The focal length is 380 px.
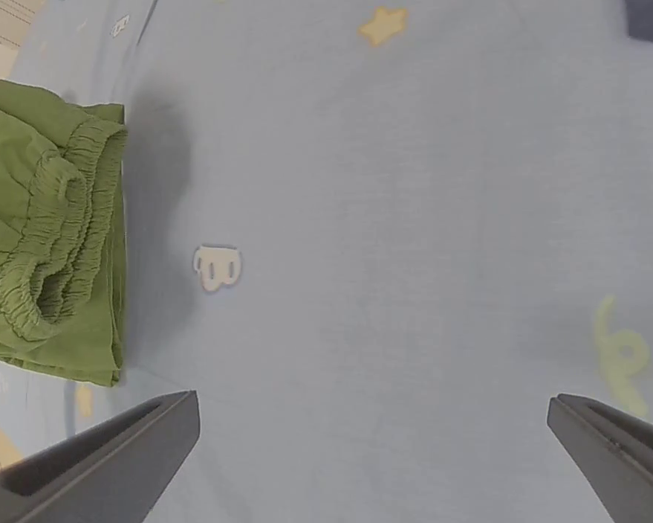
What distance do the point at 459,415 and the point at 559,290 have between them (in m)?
0.07

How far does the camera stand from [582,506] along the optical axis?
0.13 metres

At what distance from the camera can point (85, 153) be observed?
9.98 inches

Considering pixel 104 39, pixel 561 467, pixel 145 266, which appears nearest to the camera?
pixel 561 467

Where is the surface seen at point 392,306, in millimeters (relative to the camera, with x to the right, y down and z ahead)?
(33, 23, 194)

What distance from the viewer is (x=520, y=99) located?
0.556 feet

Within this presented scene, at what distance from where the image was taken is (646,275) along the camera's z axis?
0.13 m

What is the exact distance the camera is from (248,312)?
246 millimetres

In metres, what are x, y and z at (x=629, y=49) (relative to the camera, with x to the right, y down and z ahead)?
(0.152, -0.104, 0.139)

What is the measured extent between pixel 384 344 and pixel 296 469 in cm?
9.3

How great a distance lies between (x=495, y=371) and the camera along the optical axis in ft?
0.54

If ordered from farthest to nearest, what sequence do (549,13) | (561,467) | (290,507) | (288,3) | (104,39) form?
1. (104,39)
2. (288,3)
3. (290,507)
4. (549,13)
5. (561,467)

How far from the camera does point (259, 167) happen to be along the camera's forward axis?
259mm

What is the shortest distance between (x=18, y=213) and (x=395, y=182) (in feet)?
0.83

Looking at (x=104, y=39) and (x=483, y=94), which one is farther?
(x=104, y=39)

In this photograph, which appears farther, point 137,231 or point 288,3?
point 137,231

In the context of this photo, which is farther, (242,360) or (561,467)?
(242,360)

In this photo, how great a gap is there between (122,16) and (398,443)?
2.049 feet

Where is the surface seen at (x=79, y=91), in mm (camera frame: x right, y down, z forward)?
(-374, -240, 488)

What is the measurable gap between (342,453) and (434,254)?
117 millimetres

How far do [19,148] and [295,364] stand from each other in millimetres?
242

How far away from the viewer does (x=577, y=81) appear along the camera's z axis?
154 mm

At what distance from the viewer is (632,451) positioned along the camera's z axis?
2.33 inches
